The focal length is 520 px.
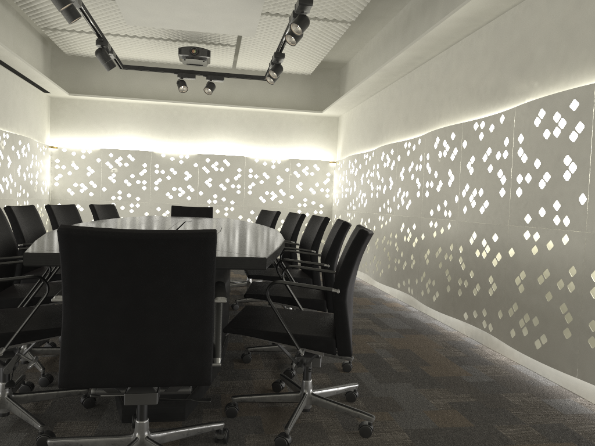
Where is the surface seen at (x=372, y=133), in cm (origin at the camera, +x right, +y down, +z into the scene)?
(81, -96, 556)

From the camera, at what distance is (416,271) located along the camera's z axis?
409 cm

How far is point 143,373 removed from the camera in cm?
143

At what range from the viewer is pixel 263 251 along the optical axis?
1.88 m

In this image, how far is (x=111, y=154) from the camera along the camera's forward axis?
6.58 meters

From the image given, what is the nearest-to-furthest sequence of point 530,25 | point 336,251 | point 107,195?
point 336,251
point 530,25
point 107,195

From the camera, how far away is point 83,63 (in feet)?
21.2

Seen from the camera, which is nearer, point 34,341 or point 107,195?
point 34,341

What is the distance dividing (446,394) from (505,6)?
2.20 m

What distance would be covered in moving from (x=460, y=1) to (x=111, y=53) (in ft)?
9.19

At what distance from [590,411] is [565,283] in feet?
1.84

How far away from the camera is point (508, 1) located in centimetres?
291

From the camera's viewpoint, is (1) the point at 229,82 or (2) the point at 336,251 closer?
(2) the point at 336,251

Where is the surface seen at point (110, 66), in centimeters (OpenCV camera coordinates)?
(-157, -131, 432)

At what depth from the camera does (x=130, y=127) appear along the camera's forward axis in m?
6.61

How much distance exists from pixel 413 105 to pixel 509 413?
9.63ft

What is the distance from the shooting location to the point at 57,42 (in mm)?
5681

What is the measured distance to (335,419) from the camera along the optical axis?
2.01 meters

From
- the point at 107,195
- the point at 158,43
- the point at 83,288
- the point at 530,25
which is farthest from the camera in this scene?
the point at 107,195

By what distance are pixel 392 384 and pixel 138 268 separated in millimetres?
1506

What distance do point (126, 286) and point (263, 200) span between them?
18.3 feet

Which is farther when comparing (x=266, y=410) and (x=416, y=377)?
(x=416, y=377)

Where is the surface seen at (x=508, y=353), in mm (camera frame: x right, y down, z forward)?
(1202, 744, 2940)
